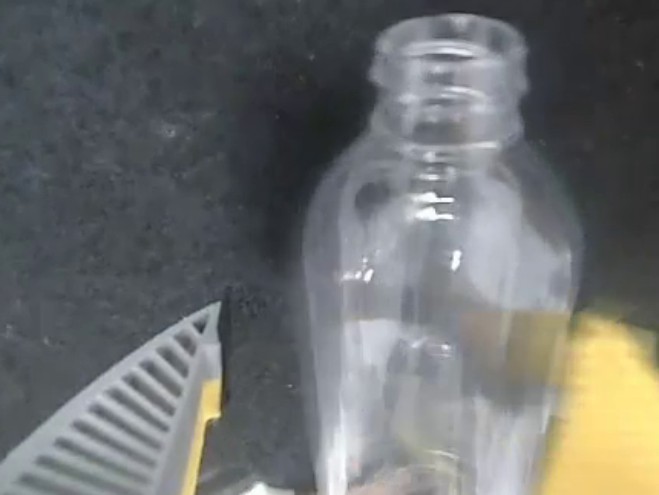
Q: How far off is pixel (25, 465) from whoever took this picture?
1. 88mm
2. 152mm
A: 1.
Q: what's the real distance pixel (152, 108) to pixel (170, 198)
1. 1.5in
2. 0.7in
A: 2.
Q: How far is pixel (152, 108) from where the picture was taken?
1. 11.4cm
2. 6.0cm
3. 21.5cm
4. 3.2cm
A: 1.
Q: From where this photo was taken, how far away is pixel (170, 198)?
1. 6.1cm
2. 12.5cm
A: 2.
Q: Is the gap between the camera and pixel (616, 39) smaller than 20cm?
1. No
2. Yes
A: 2.
